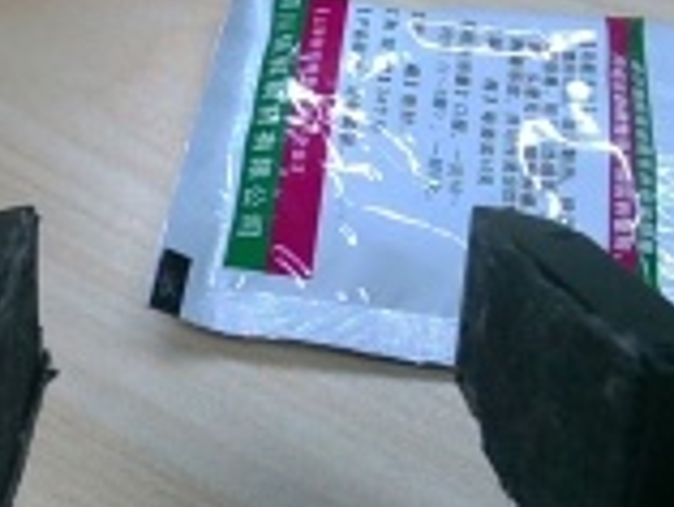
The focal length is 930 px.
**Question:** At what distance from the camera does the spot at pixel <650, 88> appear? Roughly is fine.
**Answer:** ~16 centimetres

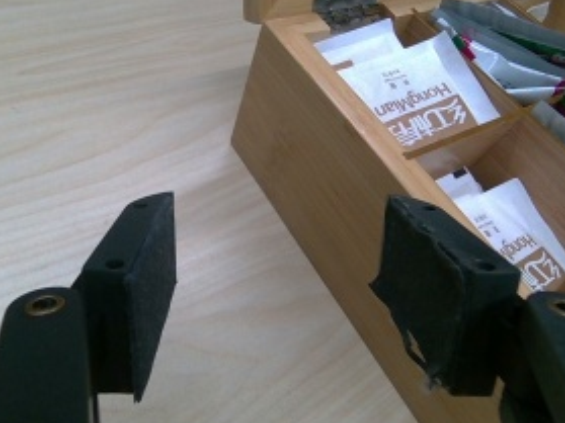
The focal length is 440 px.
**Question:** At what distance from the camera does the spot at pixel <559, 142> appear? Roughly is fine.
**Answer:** ~18 centimetres

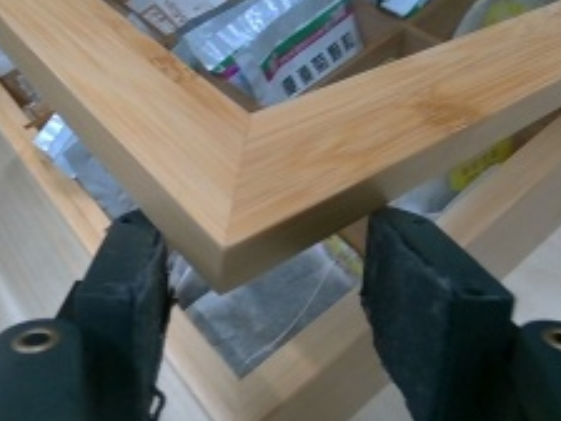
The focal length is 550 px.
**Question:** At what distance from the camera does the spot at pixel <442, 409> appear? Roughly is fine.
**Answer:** ~8 centimetres

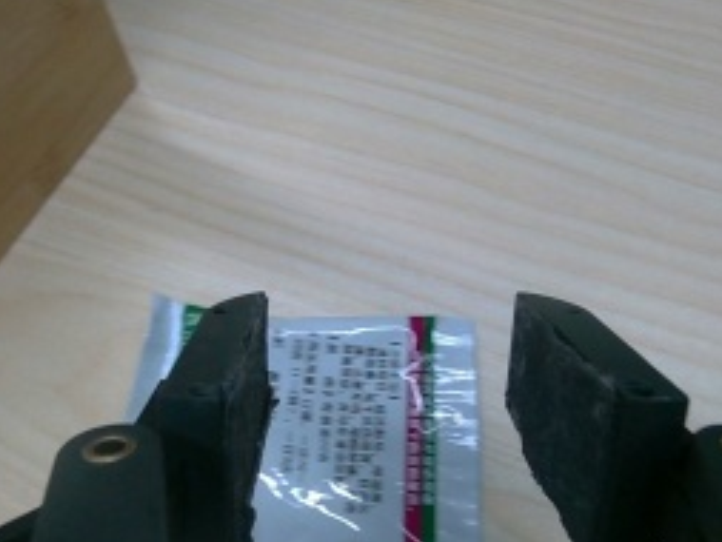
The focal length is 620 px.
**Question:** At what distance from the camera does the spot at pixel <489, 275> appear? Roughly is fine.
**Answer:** ~17 centimetres

